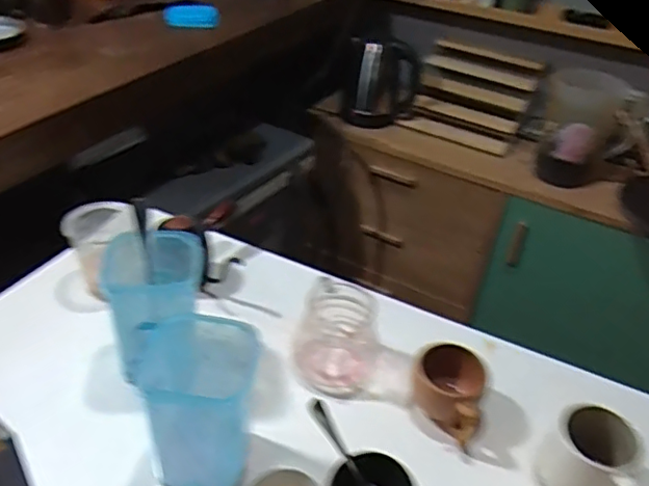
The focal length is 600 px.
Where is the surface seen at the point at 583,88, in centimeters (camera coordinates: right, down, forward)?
(56.2, -33.5, 130.4)

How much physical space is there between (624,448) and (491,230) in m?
1.005

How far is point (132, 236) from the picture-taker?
0.655 m

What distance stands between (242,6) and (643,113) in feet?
3.194

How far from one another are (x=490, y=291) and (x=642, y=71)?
64.9 cm

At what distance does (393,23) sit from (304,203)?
1.931ft

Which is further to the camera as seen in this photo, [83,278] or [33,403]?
[83,278]

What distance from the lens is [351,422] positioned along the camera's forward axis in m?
0.629

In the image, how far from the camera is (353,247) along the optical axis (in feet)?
5.396

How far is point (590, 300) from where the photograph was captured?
1394 millimetres

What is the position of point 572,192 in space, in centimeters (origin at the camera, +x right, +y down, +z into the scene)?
(57.2, -11.6, 138.6)

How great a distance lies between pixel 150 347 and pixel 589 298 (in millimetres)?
1114

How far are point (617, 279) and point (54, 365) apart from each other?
46.53 inches

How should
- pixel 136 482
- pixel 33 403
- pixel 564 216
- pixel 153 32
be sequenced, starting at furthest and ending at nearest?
pixel 564 216 > pixel 153 32 > pixel 33 403 > pixel 136 482

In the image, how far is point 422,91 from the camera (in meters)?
1.588

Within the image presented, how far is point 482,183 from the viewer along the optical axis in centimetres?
147.5

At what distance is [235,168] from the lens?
126.5 cm

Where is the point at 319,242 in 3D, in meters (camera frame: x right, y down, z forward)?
(-0.013, -0.001, 1.571)

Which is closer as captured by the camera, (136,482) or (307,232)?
(136,482)

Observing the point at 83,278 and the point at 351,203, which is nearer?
the point at 83,278

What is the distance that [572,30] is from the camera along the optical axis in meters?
1.476

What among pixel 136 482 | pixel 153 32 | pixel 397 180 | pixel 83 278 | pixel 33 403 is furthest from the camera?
pixel 397 180

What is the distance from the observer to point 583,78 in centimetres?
129.7
